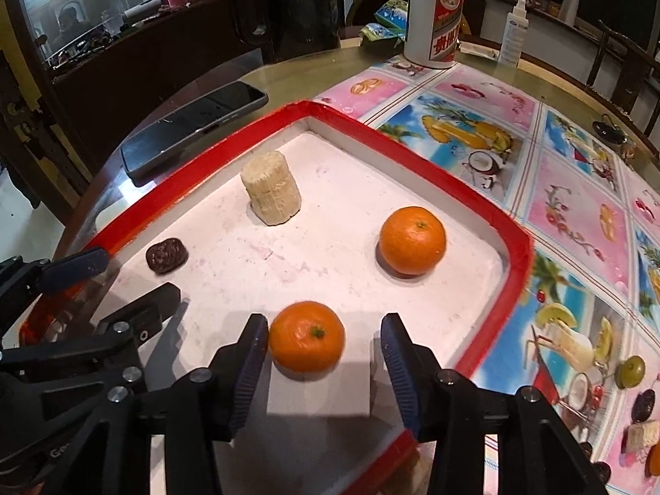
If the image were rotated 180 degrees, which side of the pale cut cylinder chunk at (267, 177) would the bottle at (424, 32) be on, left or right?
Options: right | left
left
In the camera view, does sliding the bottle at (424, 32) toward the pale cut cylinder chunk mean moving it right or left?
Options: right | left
left
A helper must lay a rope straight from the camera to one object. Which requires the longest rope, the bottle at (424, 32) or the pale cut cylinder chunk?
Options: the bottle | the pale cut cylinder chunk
the bottle
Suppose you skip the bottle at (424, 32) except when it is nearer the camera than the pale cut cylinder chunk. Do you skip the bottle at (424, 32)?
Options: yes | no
yes
